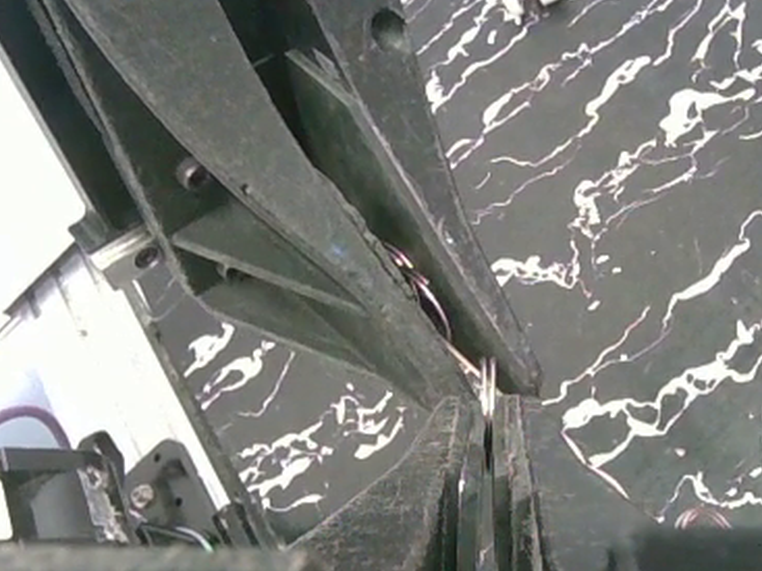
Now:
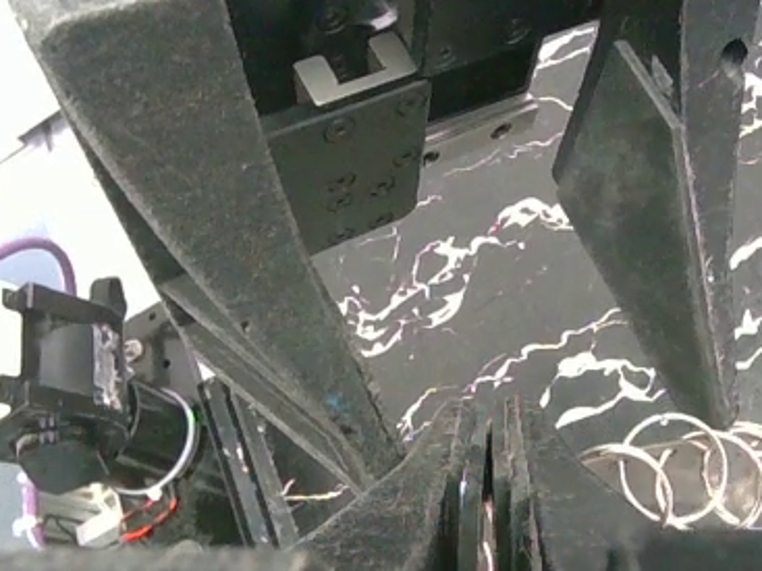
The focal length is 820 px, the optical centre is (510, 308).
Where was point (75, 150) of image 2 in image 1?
[60, 311]
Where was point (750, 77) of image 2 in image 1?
[689, 93]
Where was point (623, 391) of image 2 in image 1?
[633, 429]
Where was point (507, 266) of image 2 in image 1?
hidden
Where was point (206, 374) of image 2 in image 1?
[219, 504]
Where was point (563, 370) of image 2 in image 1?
[569, 422]
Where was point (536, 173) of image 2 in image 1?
[503, 233]
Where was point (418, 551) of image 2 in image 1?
on the gripper
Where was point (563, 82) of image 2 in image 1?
[511, 139]
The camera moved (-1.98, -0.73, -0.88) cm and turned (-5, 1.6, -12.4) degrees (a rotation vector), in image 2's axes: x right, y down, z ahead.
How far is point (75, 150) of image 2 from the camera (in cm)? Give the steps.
In image 1: (60, 311)
Lens distortion: small
With the camera's turn undone = (60, 311) rotated by (5, -1.6, 12.4) degrees = (44, 137)
Disparity in x = 44 - 75 = -31 px
Pixels from centre = 44 - 510 = -466 px
Depth = (focal length × move right - pixels from centre × move ahead) / disparity = (820 × (-1.98) - (-466) × (-0.88)) / (-31) = (-1623.6 - 410.08) / (-31) = -2033.68 / (-31) = 65.6 cm
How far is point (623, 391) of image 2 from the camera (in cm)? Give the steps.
In image 1: (633, 429)
Lens distortion: small
With the camera's turn undone = (633, 429) rotated by (5, -1.6, 12.4) degrees = (588, 378)
Disparity in x = 588 - 623 = -35 px
Pixels from centre = 588 - 510 = 78 px
Depth = (focal length × move right - pixels from centre × move ahead) / disparity = (820 × (-1.98) - 78 × (-0.88)) / (-35) = (-1623.6 - (-68.64)) / (-35) = -1554.96 / (-35) = 44.4 cm
